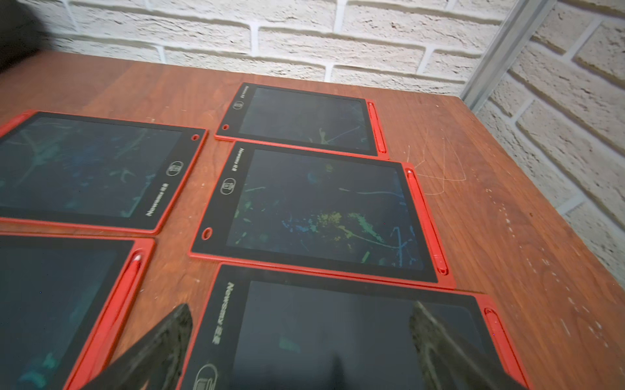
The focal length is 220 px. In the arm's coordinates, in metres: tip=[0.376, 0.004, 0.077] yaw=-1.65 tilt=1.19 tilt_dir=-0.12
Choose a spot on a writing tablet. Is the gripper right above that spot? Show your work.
Writing tablet: at (309, 210)
Going straight down, the gripper lands at: (295, 344)
Gap right in the picture ≈ 0.010 m
Gap up in the picture ≈ 0.102 m
Picture right, in the arm's axes = (cos(yaw), sin(yaw)) = (cos(-1.65), sin(-1.65)) = (-0.079, -0.997)
Picture up, in the arm's axes = (-sin(yaw), cos(yaw)) = (0.997, -0.079)
Move = gap right · picture right + gap up · picture up = 0.010 · (-0.079, -0.997) + 0.102 · (0.997, -0.079) = (0.101, -0.018) m
Goal = tip + move = (0.376, 0.004) + (0.101, -0.018) = (0.477, -0.014) m
Distance to move = √(0.101² + (-0.018)²) = 0.103 m
Lined up (within 0.02 m)? 0.103 ≥ 0.02, so no
